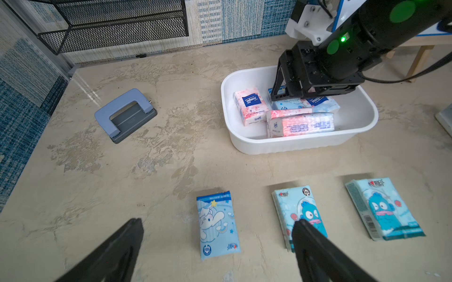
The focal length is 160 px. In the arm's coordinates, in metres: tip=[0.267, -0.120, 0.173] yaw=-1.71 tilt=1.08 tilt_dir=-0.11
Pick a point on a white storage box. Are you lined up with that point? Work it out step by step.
White storage box: pixel (293, 146)
Where the gripper would land if lowered straight down: (223, 241)
Gap right in the image ≈ 0.118 m
Gap up in the image ≈ 0.123 m
Image right, in the arm's axes = (cos(yaw), sin(yaw)) = (cos(-1.71), sin(-1.71)) = (-0.139, -0.990)
Image up, in the arm's axes = (-sin(yaw), cos(yaw)) = (0.990, -0.139)
Move = gap right · image right + gap up · image up = 0.118 · (-0.139, -0.990) + 0.123 · (0.990, -0.139) = (0.105, -0.134) m
New position = tip + move = (0.267, -0.120) + (0.105, -0.134) = (0.372, -0.254) m
Length of the move = √(0.105² + (-0.134)²) = 0.170 m
Lined up (within 0.02 m)? 0.170 ≥ 0.02, so no
